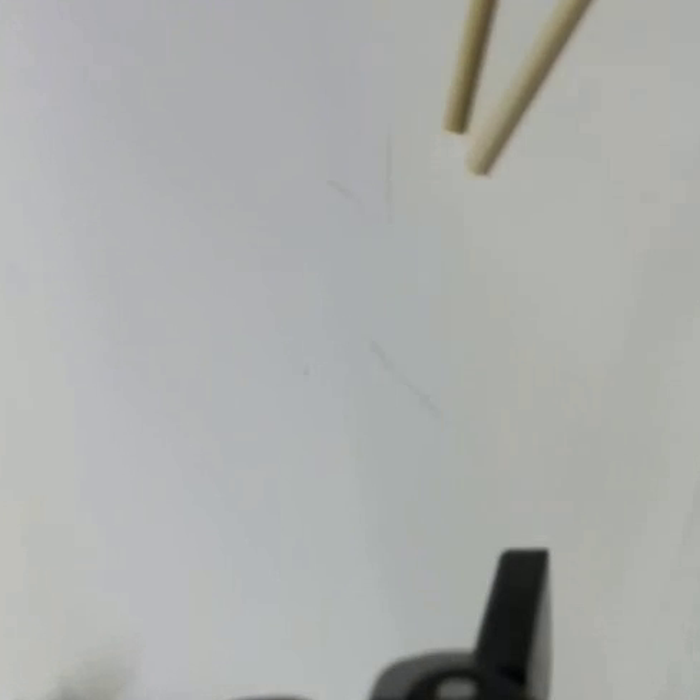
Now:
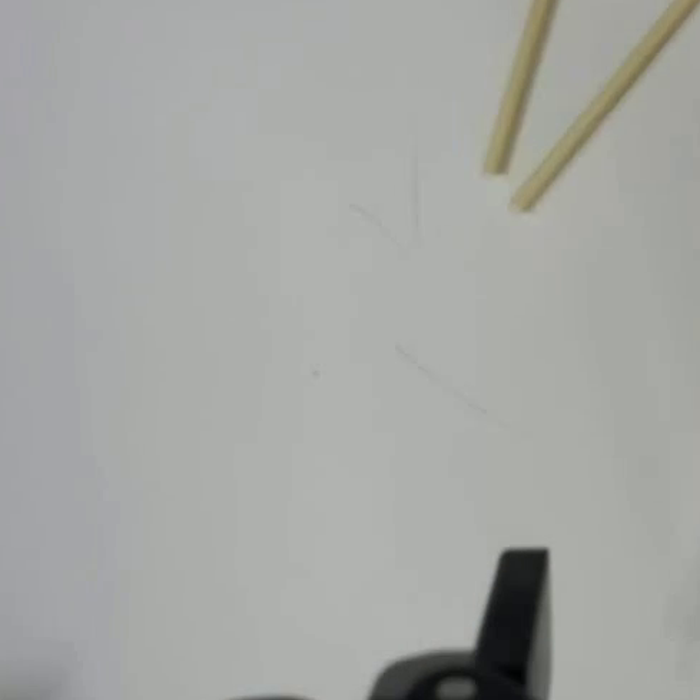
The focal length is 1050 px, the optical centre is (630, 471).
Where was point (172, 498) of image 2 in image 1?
[201, 498]
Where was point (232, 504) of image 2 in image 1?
[242, 507]
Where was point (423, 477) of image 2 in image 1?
[386, 487]
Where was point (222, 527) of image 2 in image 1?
[235, 530]
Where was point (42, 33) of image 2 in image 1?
[130, 45]
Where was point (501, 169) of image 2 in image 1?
[461, 126]
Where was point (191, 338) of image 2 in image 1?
[217, 335]
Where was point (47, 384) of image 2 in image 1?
[126, 382]
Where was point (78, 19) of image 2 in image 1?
[152, 26]
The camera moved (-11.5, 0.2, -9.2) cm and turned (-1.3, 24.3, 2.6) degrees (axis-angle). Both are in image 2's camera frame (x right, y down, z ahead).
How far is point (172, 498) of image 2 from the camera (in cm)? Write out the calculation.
Same point in image 1: (201, 498)
Lens distortion: small
Without the rotation = (201, 498) rotated by (1.3, -24.3, -2.6) degrees = (-475, 518)
Shift in x = -475 - 172 = -647 px
Pixels from centre = -475 - 630 = -1105 px
Depth = (focal length × move right - pixels from centre × move ahead) / shift = (1050 × (-11.5) - (-1105) × (-9.2)) / (-647) = (-12075 - 10166) / (-647) = -22241 / (-647) = 34.4 cm
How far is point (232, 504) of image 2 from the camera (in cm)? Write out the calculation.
Same point in image 1: (242, 507)
Lens distortion: small
Without the rotation = (242, 507) rotated by (1.3, -24.3, -2.6) degrees = (-401, 526)
Shift in x = -401 - 232 = -633 px
Pixels from centre = -401 - 630 = -1031 px
Depth = (focal length × move right - pixels from centre × move ahead) / shift = (1050 × (-11.5) - (-1031) × (-9.2)) / (-633) = (-12075 - 9485.2) / (-633) = -21560.2 / (-633) = 34.1 cm
